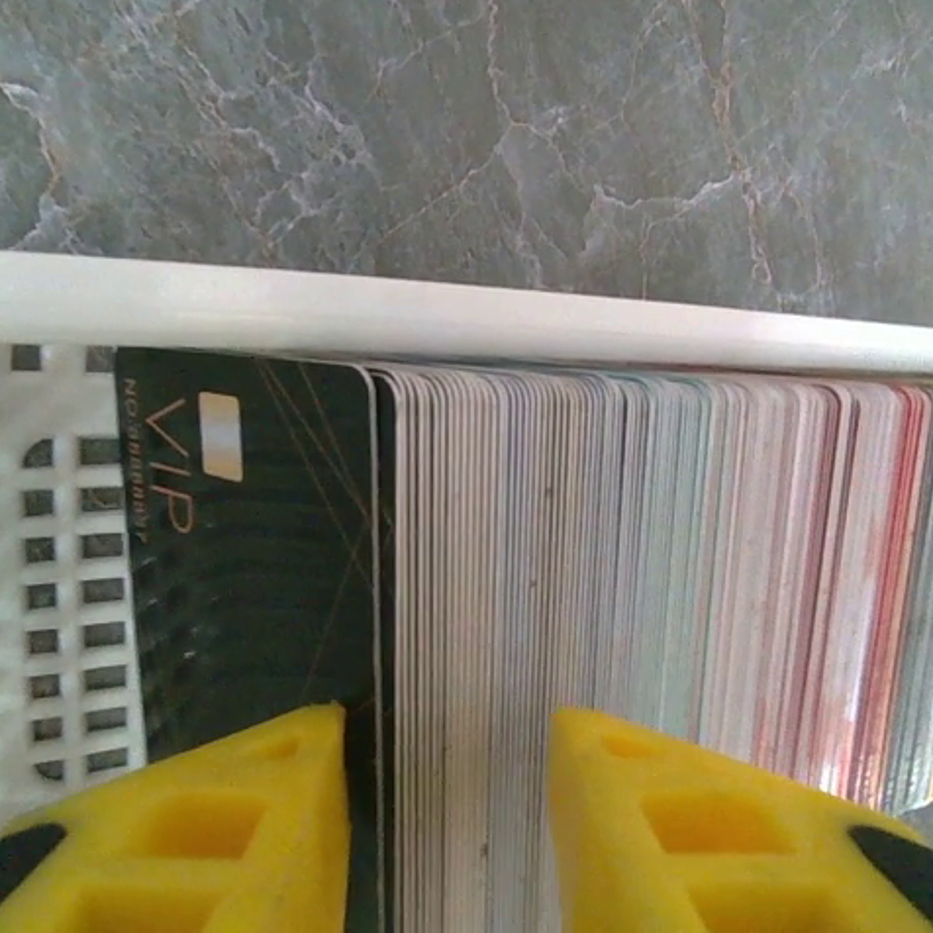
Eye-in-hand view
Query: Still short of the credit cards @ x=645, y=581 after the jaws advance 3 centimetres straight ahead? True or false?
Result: False.
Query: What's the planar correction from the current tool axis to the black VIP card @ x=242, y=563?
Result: Left by 2.5 centimetres, up by 2.3 centimetres.
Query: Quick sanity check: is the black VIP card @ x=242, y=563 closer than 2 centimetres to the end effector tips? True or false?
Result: False.
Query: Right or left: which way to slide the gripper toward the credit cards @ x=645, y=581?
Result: Right.
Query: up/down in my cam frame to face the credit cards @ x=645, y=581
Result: Up.
